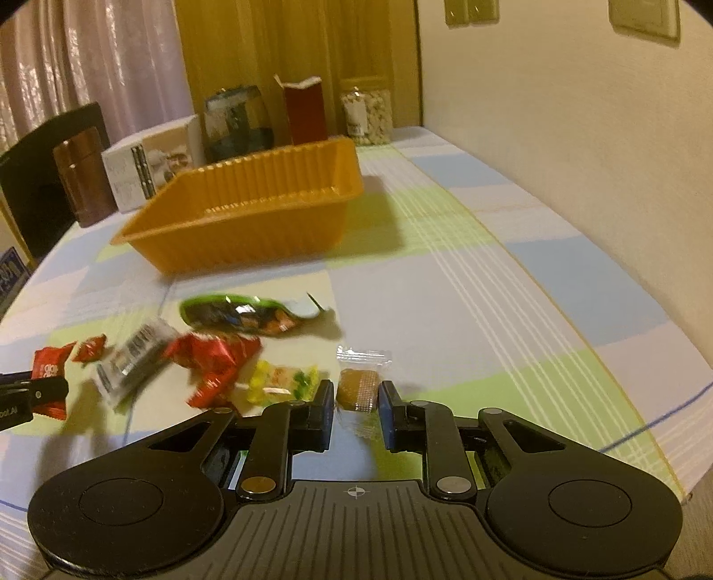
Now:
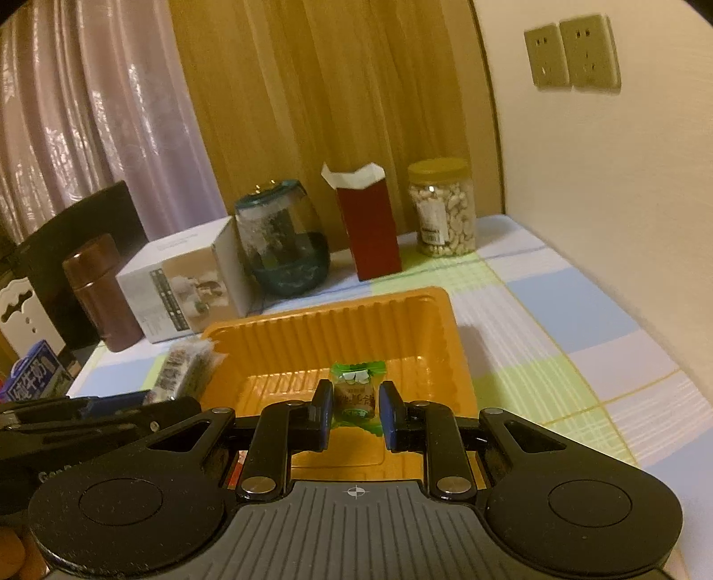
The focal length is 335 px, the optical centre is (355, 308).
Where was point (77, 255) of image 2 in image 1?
[65, 142]
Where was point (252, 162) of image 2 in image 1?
[219, 73]
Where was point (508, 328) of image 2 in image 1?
[403, 177]
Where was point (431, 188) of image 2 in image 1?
[356, 93]
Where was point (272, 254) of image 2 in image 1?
[229, 133]
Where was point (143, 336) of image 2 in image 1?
[115, 207]
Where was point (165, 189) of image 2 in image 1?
[126, 116]
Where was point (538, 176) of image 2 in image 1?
[446, 91]
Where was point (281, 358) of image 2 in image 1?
[232, 193]
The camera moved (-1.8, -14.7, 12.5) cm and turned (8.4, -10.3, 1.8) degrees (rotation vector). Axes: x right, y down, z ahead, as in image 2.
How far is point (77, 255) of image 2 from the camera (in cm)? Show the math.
In image 1: (65, 142)
Lens distortion: too large to triangulate
Estimated depth ≈ 40.7 cm
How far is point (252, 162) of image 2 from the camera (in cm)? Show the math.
In image 1: (219, 73)
Lens distortion: too large to triangulate
Estimated depth ≈ 50.0 cm
